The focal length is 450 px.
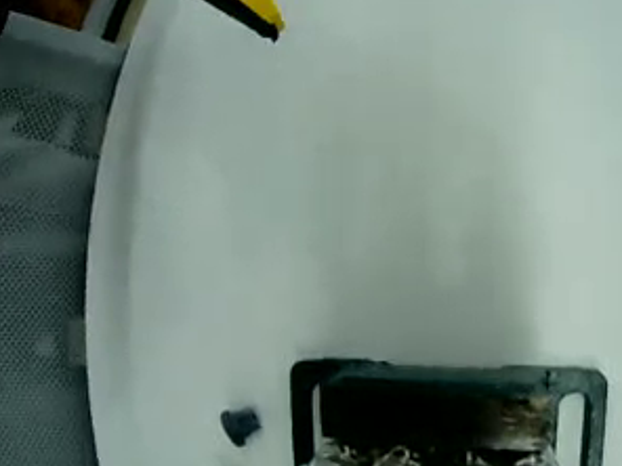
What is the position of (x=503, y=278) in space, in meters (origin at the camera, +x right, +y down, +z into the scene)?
(0.079, 0.018, 0.172)

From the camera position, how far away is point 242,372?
0.21 m

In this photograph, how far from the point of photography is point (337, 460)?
13.9 centimetres

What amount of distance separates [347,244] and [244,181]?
6.6cm

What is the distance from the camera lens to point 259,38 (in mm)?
243

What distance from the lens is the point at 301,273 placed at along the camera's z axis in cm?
20.7

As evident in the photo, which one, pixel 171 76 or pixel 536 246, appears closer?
pixel 536 246

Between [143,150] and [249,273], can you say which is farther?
[143,150]

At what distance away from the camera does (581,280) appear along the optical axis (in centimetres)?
15.9

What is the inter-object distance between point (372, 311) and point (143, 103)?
200mm

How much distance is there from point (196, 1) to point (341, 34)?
0.12m

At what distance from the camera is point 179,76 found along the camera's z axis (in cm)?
26.2

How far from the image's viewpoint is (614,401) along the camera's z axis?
144 millimetres

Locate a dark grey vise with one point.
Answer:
(452, 376)

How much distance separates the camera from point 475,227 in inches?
7.07

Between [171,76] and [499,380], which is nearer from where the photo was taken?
[499,380]

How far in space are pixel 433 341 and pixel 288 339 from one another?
6.8 cm

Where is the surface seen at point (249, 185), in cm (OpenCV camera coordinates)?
(-3.2, -2.4, 22.6)
